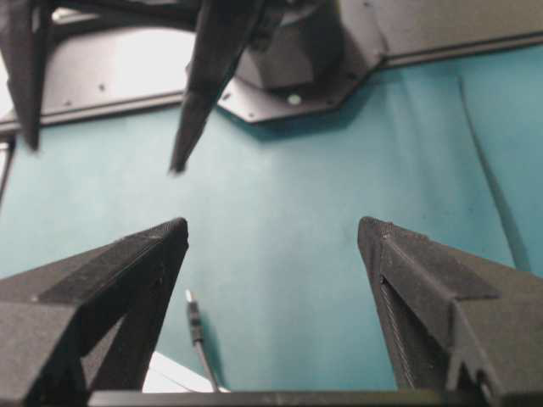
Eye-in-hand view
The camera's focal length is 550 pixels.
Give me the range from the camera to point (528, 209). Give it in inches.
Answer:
18.1 inches
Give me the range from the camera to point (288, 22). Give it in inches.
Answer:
19.5 inches
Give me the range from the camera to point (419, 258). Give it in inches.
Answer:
4.4 inches
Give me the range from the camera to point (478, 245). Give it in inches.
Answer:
17.7 inches
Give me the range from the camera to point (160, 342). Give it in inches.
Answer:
17.9 inches
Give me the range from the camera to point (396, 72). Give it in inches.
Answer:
22.3 inches
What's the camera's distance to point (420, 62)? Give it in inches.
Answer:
22.2 inches
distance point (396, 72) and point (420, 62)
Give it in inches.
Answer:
1.0 inches
